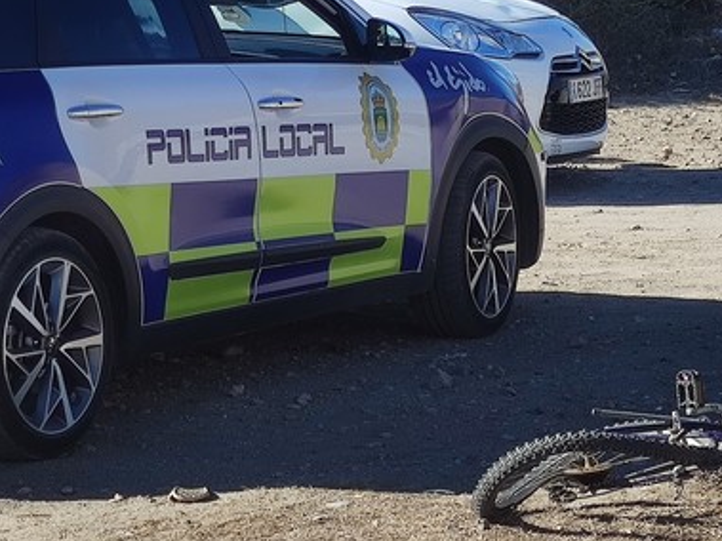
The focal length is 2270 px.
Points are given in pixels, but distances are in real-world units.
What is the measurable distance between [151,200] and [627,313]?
2601 millimetres

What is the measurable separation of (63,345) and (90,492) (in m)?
0.50

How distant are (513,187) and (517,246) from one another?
23cm

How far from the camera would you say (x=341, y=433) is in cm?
716

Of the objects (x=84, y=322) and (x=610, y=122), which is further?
(x=610, y=122)

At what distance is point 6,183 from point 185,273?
901 mm

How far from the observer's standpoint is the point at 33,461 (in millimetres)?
6739

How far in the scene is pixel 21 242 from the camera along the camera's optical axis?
653 centimetres

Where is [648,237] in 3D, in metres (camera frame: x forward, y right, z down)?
(10.79, 1.37, -0.16)

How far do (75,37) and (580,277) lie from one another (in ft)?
11.5

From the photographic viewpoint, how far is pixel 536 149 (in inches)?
346

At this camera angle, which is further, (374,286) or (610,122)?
(610,122)

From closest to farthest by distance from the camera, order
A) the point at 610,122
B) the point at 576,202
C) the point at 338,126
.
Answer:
the point at 338,126 → the point at 576,202 → the point at 610,122

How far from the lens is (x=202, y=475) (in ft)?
21.9

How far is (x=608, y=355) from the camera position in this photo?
322 inches

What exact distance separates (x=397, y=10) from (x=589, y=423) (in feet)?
14.8

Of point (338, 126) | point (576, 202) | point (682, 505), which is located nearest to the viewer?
point (682, 505)

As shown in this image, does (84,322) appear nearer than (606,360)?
Yes

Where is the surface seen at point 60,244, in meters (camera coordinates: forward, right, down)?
(6.68, -0.88, -0.08)

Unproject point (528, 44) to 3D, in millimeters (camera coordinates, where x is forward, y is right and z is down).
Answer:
(11596, 859, -1157)

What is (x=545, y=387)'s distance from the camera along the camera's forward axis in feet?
25.3

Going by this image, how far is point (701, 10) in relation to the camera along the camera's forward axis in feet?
63.1

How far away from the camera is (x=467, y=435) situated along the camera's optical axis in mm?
7137
